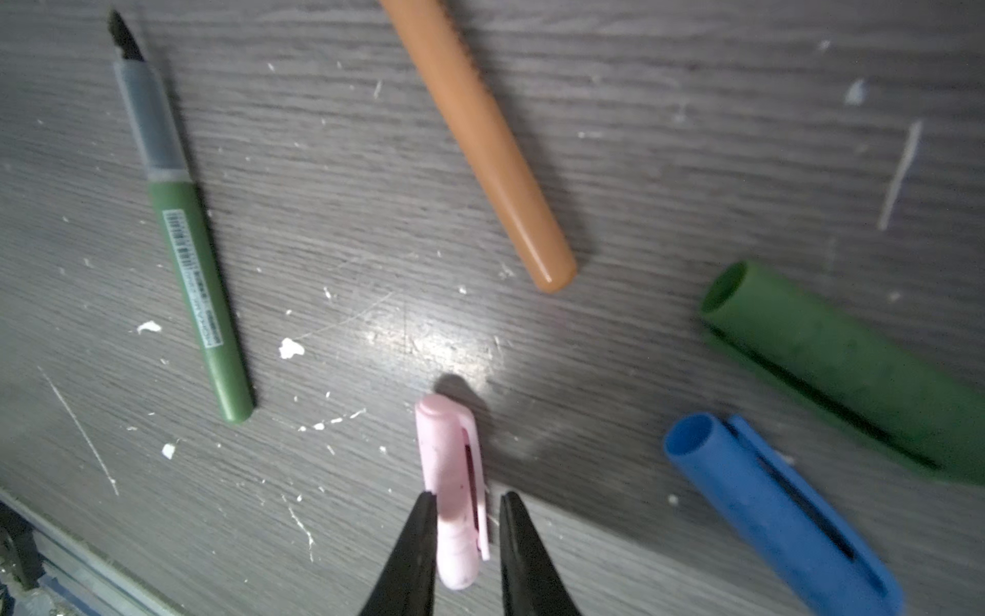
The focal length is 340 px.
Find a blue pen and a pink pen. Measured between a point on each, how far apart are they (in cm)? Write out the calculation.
Blue pen: pixel (781, 516), depth ≈ 7.2 cm
Pink pen: pixel (446, 422), depth ≈ 9.7 cm
Gap in the image plane ≈ 7.3 cm
Depth gap = 9.7 - 7.2 = 2.5 cm
Total distance = √(gap in the image plane² + depth gap²) = √(7.3² + 2.5²) = 7.7 cm
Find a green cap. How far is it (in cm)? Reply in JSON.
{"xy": [870, 388], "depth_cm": 6.1}
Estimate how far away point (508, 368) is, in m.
0.094
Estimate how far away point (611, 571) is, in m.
0.101
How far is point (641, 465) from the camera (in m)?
0.089
